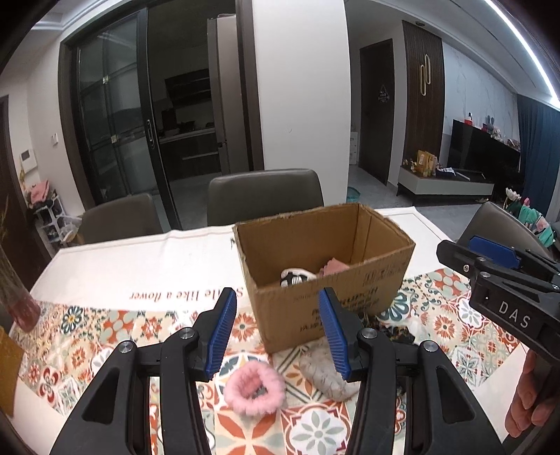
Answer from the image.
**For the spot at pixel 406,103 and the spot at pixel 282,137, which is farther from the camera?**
The spot at pixel 406,103

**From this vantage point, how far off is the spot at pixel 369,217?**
Around 1.2 ft

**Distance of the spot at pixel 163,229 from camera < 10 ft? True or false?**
True

